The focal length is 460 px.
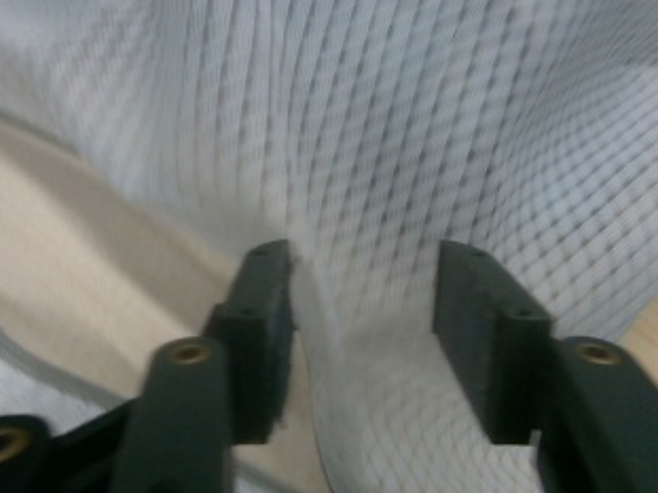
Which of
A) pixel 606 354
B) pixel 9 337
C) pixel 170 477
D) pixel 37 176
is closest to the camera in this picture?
pixel 170 477

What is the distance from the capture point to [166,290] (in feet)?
0.52

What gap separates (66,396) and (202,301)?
50 mm

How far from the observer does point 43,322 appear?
14.8cm

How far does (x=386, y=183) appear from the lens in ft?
0.34

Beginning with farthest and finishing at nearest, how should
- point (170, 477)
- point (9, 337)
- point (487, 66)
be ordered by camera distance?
point (9, 337) → point (487, 66) → point (170, 477)

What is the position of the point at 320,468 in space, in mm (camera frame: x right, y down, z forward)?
(-3, 70, 144)

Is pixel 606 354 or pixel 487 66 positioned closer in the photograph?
pixel 606 354

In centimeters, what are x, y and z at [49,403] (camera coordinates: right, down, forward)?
(-8.6, 4.8, 13.9)

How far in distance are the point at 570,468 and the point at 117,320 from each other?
0.14 meters

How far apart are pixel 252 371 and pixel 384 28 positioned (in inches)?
3.08

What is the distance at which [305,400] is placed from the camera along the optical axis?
0.484ft

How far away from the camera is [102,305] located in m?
0.15

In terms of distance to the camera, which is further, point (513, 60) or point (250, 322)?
point (513, 60)

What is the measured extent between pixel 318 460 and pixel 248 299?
0.292 ft

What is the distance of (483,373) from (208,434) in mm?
46

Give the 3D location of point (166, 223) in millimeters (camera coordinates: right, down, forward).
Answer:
(-61, -9, 170)

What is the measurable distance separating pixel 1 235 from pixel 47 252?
0.02 meters

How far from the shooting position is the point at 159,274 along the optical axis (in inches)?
6.37

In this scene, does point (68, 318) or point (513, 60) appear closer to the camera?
point (513, 60)

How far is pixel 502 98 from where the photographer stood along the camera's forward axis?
0.383ft

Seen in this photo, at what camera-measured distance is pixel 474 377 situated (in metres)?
0.08

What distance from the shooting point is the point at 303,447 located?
0.477 ft
